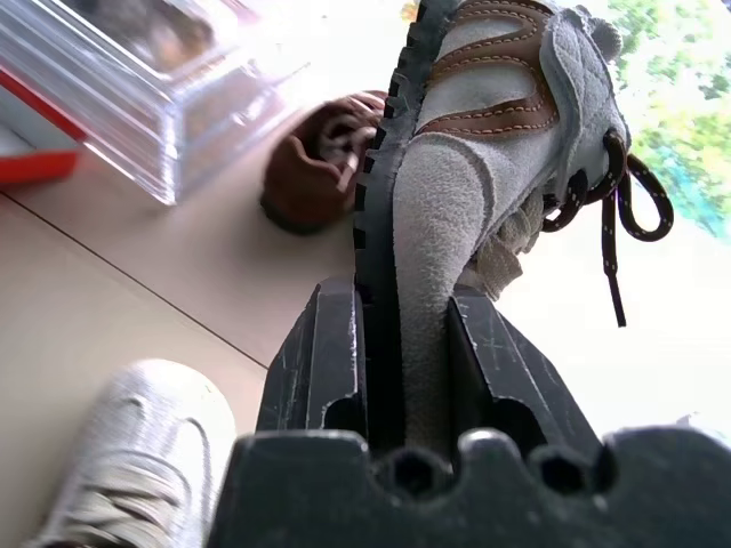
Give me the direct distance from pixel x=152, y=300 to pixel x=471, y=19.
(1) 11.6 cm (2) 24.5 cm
2
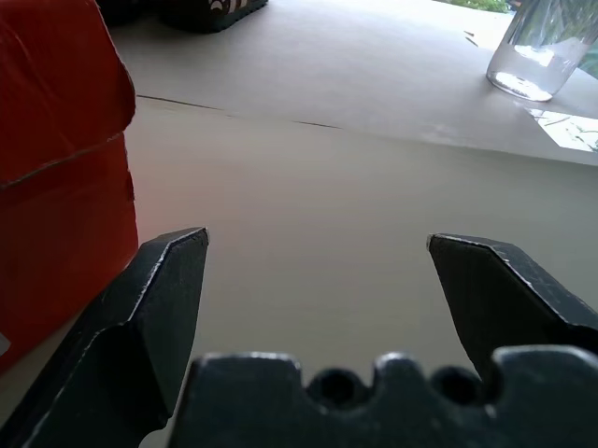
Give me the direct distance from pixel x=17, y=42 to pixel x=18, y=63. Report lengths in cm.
0.4 cm
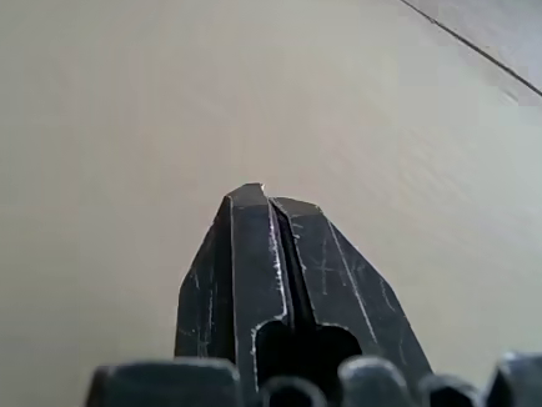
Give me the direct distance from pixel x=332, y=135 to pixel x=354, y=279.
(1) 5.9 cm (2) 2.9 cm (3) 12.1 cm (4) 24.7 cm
3
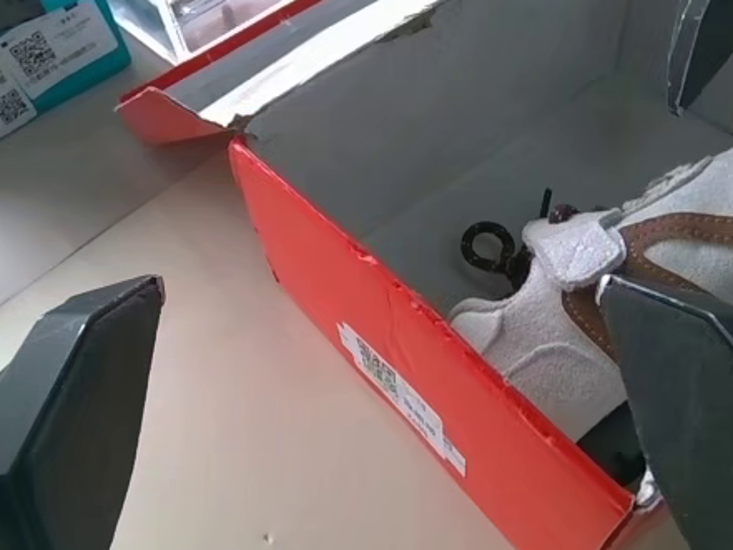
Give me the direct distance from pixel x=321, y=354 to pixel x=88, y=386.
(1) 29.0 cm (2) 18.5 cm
2
